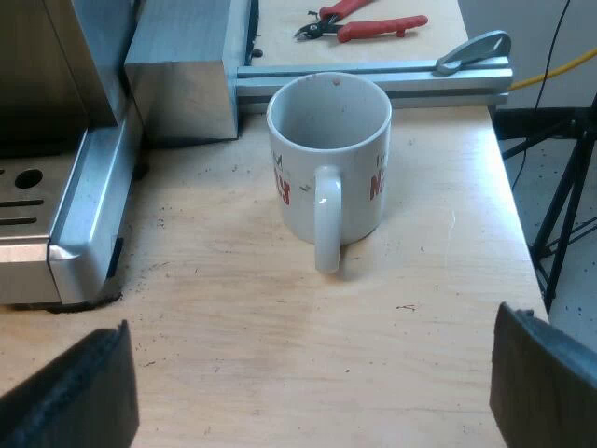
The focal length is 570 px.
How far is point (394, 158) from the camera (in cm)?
48.0
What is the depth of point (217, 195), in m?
0.464
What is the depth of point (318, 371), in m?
0.359
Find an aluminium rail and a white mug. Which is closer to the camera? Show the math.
Aluminium rail: at (410, 82), depth ≈ 49.8 cm
White mug: at (329, 163), depth ≈ 35.9 cm
Depths: 35.9 < 49.8
Answer: white mug
